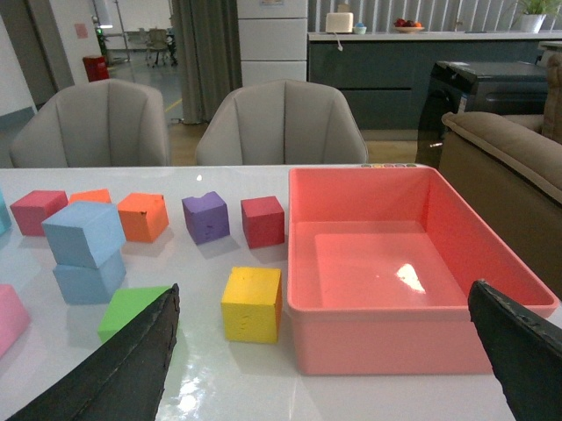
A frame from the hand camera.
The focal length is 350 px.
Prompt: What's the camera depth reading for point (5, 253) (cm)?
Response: 57.2 centimeters

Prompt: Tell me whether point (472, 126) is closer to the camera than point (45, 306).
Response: no

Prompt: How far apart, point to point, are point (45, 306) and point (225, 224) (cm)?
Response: 27.7 centimeters

